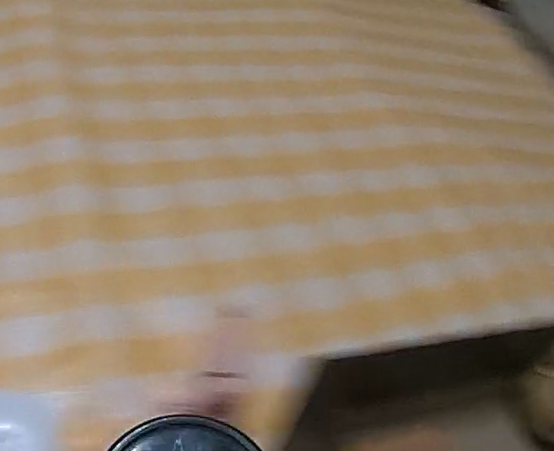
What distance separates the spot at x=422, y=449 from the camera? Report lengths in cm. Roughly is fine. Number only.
27
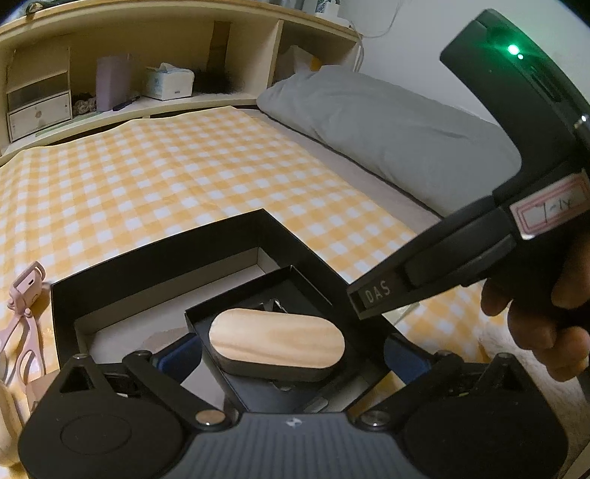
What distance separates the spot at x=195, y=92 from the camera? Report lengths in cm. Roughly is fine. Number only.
70
